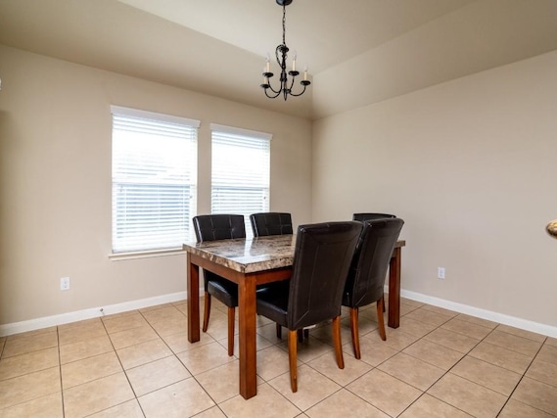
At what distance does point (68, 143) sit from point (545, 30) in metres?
4.21

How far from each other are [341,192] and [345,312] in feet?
5.94

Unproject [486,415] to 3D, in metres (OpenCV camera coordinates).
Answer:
(1.12, 1.12, 1.60)

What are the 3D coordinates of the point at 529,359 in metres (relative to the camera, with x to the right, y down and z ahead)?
(1.83, 1.10, 2.15)

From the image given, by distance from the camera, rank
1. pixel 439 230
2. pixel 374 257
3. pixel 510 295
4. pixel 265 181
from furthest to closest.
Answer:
pixel 265 181
pixel 439 230
pixel 510 295
pixel 374 257

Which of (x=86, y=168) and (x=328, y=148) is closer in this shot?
(x=86, y=168)

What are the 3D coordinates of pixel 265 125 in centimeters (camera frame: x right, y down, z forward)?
(-18, -117, 418)

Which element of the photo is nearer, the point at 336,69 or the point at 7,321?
the point at 7,321

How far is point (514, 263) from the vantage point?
2.73 metres

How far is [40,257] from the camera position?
268 centimetres

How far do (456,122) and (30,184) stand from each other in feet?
13.5

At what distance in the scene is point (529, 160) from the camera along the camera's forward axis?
2.64m

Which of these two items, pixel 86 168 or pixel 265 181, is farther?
pixel 265 181

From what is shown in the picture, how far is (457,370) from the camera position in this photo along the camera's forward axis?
79.6 inches

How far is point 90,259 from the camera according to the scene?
9.57 ft

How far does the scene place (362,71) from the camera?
3468 millimetres

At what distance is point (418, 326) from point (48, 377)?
290 centimetres

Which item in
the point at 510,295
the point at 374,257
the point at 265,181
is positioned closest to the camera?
the point at 374,257

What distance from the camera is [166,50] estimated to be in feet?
9.46

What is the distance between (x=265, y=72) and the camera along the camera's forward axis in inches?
88.4

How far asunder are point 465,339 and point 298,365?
58.6 inches

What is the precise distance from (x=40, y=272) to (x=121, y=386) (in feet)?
4.97

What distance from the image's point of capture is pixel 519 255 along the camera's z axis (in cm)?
270
